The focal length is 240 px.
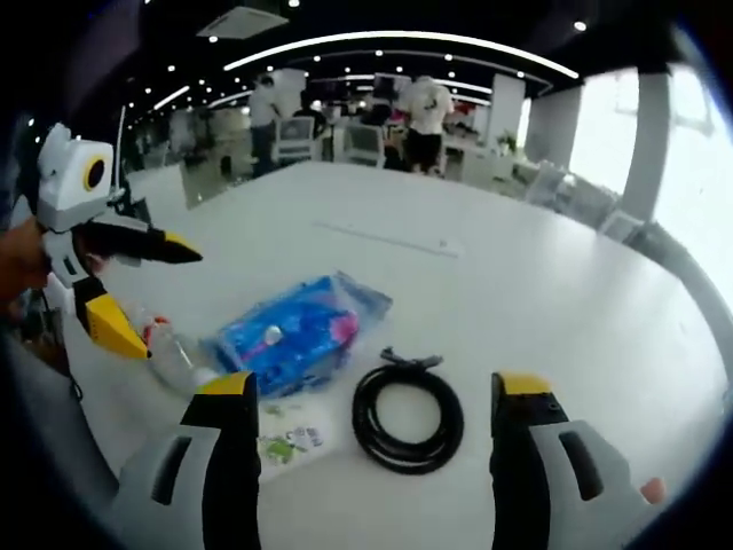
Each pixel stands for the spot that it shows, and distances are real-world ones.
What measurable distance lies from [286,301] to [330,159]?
370.0cm

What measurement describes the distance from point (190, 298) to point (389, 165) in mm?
2503

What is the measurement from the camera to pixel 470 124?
4.445m

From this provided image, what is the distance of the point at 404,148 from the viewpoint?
2.474 metres

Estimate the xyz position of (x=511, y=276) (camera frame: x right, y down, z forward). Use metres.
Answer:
(0.254, 0.012, 0.391)

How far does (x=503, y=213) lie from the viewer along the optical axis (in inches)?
26.46

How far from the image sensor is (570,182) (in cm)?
176.9

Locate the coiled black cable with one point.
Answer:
(408, 413)

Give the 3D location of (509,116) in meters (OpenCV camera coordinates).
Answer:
(2.941, -3.293, 3.817)

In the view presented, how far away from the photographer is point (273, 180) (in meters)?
0.797

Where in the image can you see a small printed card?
[286,440]

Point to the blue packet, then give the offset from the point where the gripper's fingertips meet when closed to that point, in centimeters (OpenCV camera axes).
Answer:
(300, 334), offset (-8.3, 0.9, 10.5)

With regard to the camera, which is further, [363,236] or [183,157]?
[183,157]

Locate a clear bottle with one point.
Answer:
[172,356]

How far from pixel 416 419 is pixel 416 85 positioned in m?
2.823

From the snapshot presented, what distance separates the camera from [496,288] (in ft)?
1.186

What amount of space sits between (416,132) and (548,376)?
8.600 ft

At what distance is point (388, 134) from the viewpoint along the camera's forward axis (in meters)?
2.445

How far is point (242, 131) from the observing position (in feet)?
12.328

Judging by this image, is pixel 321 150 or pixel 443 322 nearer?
pixel 443 322

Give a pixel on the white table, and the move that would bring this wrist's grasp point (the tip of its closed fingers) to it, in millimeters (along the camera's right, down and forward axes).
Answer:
[550, 275], offset (358, -44, 277)
